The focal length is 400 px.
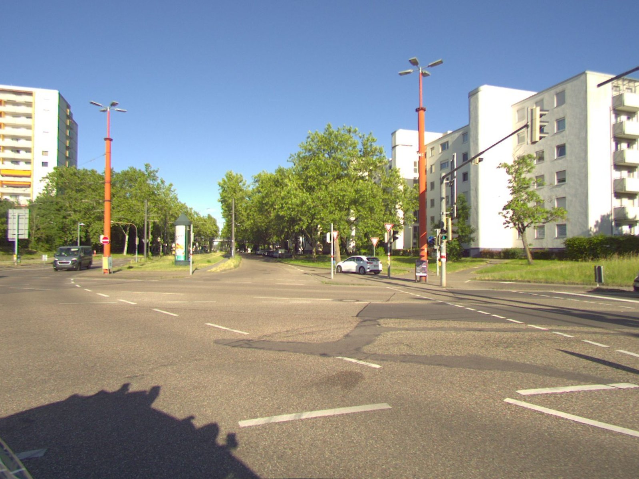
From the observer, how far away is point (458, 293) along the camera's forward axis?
60.8 feet

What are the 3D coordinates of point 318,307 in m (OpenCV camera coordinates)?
(-0.05, 2.01, 12.08)

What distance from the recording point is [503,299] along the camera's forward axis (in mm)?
14784

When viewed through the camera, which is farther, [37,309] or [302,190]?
[302,190]

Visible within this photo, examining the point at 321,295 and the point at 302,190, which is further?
the point at 302,190

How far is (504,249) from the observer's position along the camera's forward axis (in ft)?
162

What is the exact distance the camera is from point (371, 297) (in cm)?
1562

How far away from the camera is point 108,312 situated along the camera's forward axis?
10.7m

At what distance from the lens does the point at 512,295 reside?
16.8 metres

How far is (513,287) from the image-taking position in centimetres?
2148

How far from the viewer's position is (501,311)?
36.6 ft

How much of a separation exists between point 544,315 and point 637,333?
2.56m

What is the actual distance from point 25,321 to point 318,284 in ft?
57.0

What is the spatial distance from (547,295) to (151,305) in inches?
618

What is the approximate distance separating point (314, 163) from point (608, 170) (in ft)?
98.7

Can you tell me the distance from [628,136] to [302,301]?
1674 inches

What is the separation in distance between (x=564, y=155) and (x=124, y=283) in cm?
4356

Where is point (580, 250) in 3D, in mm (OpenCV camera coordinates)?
(22415, 943, 35459)

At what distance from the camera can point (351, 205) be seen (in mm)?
44169

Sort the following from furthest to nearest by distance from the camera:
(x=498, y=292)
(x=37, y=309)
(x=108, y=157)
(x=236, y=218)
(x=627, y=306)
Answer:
(x=236, y=218) > (x=108, y=157) > (x=498, y=292) > (x=627, y=306) > (x=37, y=309)

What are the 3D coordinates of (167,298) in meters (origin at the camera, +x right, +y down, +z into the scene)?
(-5.86, 2.21, 15.13)

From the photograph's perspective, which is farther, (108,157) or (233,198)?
(233,198)

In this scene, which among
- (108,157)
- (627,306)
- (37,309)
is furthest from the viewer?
(108,157)
